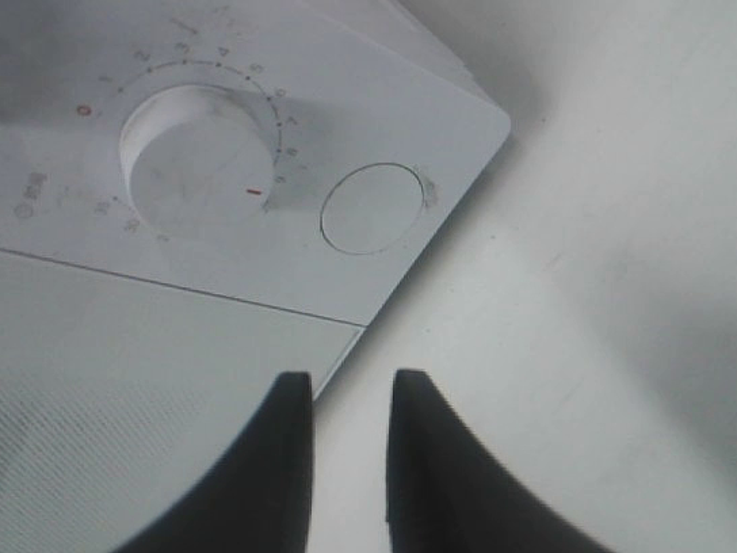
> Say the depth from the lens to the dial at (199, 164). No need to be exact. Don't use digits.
seventeen centimetres
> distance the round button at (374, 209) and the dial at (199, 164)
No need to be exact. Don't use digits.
seven centimetres
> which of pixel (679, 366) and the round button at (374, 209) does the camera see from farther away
the round button at (374, 209)
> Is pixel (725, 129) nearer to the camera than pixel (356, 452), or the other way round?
pixel (725, 129)
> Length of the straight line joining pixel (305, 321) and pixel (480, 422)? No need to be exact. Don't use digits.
seven centimetres
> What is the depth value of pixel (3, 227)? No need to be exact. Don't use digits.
eighteen centimetres
